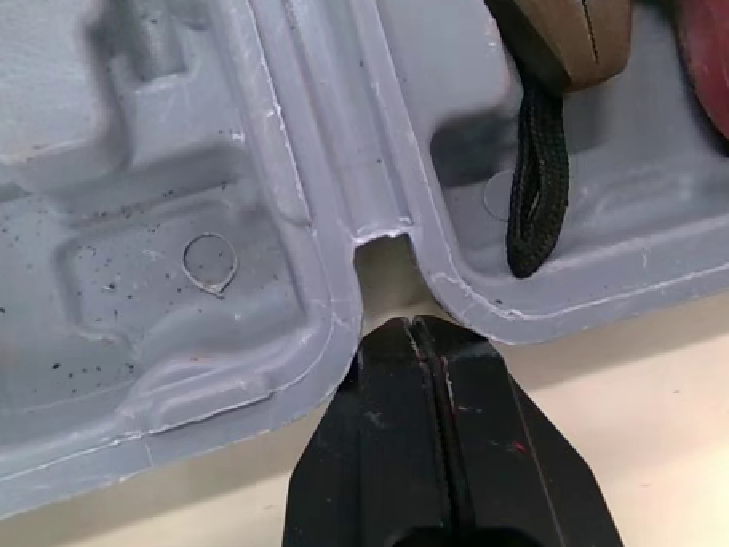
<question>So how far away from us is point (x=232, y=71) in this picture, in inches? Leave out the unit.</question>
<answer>3.2</answer>
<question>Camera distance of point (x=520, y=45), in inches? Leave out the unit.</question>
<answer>3.5</answer>
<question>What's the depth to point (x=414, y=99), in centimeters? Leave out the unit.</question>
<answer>8.4</answer>
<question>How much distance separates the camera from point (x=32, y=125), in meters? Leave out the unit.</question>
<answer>0.082</answer>
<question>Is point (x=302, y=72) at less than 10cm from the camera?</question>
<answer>yes</answer>
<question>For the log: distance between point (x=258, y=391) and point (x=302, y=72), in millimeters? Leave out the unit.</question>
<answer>41</answer>
